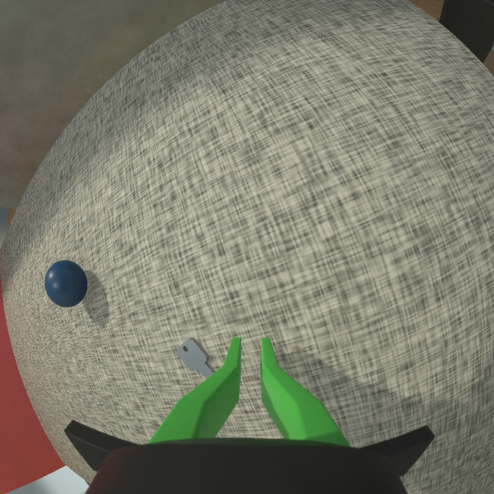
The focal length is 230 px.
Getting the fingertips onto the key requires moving 0.035 meters to the left, 0.018 meters down and 0.021 meters forward.
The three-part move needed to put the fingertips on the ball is 0.150 meters to the left, 0.019 meters up and 0.038 meters forward.
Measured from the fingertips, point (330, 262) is 0.061 meters away.
